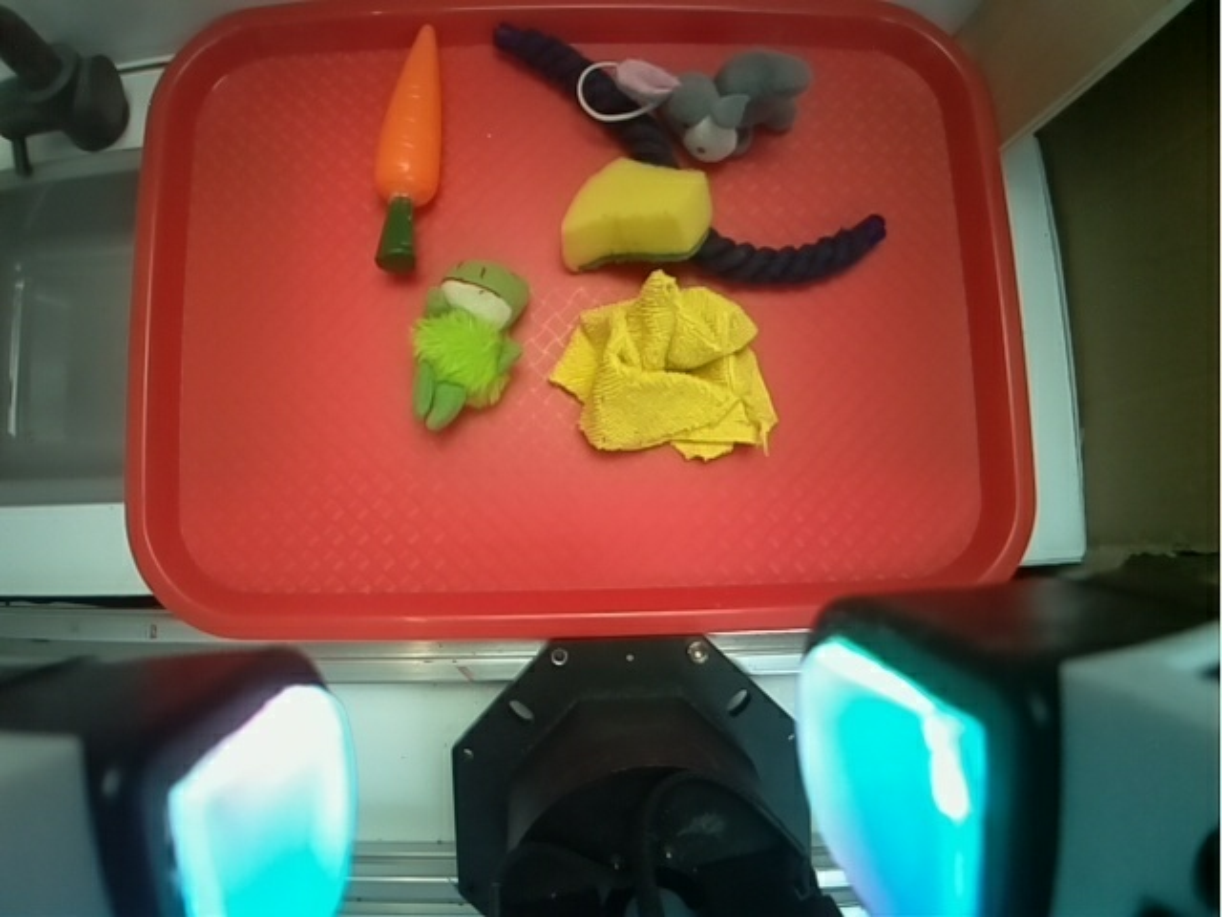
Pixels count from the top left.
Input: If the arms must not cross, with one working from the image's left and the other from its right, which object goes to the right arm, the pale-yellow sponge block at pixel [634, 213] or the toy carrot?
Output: The pale-yellow sponge block.
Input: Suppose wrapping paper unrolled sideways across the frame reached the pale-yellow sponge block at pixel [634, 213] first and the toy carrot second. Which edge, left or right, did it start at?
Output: Right.
